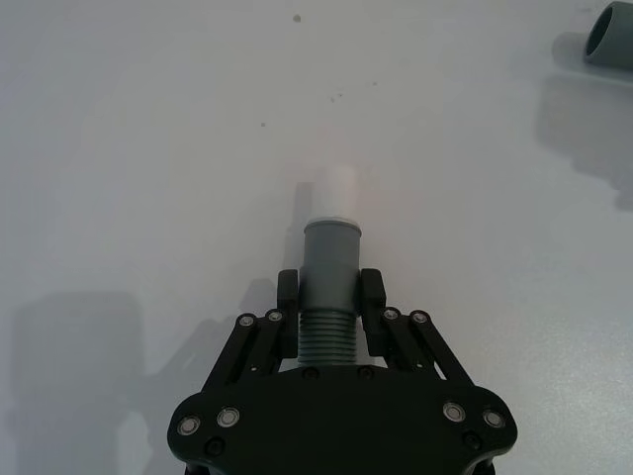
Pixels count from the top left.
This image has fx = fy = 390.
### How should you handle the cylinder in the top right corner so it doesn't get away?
Grip its sides gently; it may roll.

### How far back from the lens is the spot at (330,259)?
around 164mm

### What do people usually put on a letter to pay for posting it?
A postage stamp

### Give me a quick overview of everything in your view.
I see a pale, mostly bare surface with a few small dark specks and some soft shadows. My black gripper is at the bottom, its fingers on either side of a grey cylinder with a ribbed section and a white end. Part of another grey, hollow cylinder shows in the top right corner.

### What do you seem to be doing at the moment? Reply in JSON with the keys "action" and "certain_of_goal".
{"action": "gripping an object between two fingers", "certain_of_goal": false}

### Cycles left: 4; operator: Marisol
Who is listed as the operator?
The operator is listed as Marisol.

